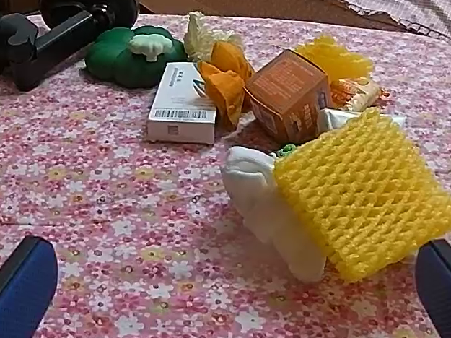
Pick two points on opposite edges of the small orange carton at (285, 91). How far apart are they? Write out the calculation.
Physical size ≈ 5.7 cm
Edges: (262, 68), (317, 123)
Apparent size = √((317 − 262)² + (123 − 68)²) = 78 px
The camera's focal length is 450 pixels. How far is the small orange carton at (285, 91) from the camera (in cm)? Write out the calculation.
Depth = focal length × physical size ÷ apparent size = 450 × 5.7 ÷ 78 = 32.9 cm
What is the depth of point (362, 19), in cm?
95.8
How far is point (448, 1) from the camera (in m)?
0.899
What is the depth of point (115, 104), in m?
0.357
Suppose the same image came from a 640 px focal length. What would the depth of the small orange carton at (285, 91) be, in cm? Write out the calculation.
Depth = focal length × physical size ÷ apparent size = 640 × 5.7 ÷ 78 = 46.8 cm
